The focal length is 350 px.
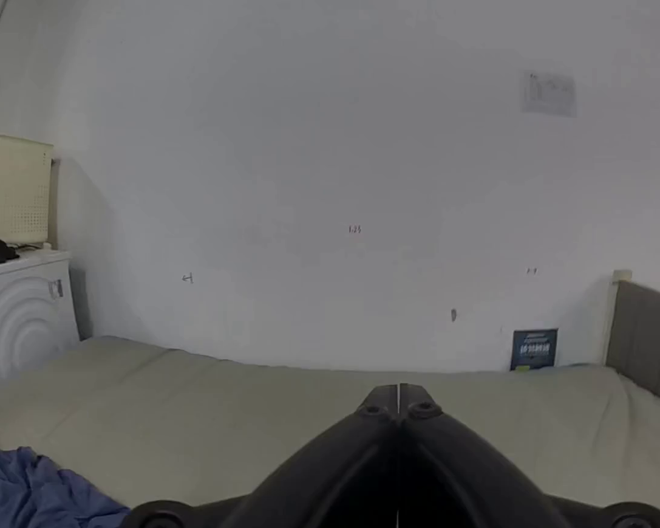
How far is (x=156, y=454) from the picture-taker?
64.5 centimetres

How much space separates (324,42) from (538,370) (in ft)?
4.538

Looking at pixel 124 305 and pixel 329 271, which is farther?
pixel 124 305

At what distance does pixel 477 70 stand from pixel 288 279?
977 millimetres

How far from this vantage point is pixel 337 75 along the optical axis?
3.513 ft

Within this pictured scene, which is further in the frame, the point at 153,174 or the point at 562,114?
the point at 153,174

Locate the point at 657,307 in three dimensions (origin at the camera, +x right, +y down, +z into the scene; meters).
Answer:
(0.917, 0.146, 0.670)

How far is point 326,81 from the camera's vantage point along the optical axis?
42.59 inches

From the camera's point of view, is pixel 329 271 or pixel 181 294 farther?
pixel 181 294

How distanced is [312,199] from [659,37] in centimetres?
160.8

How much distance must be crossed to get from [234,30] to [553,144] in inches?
49.88

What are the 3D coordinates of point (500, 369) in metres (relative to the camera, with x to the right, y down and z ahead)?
(0.592, 0.388, 1.095)

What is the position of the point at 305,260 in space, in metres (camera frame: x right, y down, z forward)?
(-0.086, -0.010, 1.182)

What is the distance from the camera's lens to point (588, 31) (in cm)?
83.8

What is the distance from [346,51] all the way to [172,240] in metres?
0.951

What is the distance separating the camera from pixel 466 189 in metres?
1.038

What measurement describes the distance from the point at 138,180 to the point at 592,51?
1.865m

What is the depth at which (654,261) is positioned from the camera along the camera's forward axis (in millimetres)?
905

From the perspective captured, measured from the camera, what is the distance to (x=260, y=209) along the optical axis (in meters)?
1.190

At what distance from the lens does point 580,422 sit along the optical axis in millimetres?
639

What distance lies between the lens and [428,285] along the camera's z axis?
1109mm
